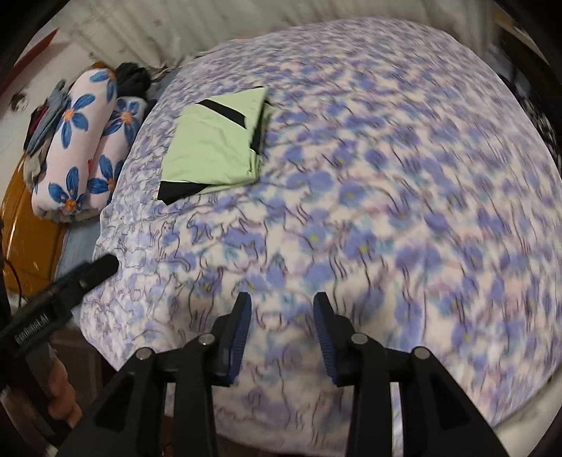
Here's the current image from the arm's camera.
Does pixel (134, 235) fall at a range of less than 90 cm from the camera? yes
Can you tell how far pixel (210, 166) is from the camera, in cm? 41.3
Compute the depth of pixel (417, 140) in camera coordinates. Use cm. 31.9
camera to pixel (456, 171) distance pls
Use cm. 28.0
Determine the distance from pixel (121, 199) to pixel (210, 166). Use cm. 41.5
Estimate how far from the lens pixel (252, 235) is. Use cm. 36.3
